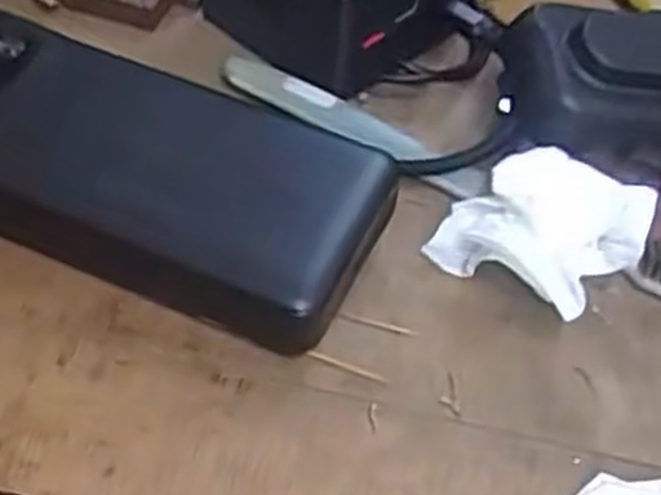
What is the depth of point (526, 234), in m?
0.276
